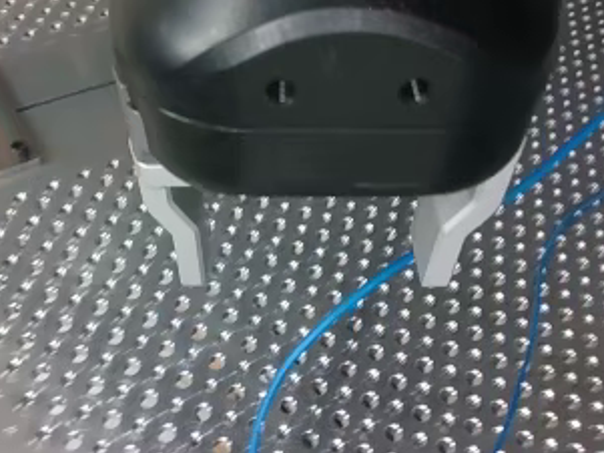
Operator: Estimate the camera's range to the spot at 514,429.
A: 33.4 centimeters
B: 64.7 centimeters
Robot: A: 33.4 centimeters
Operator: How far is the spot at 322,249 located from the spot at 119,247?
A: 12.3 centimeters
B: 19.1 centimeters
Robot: A: 12.3 centimeters
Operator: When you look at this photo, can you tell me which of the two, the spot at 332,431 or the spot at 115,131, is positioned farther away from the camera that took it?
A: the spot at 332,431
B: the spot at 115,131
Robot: B: the spot at 115,131
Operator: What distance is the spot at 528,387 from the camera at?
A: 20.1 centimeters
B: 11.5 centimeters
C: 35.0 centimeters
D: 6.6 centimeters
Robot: C: 35.0 centimeters
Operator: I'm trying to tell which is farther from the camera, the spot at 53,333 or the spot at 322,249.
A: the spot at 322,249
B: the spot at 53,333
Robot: A: the spot at 322,249
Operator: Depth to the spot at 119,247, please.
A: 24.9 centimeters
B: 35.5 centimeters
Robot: B: 35.5 centimeters
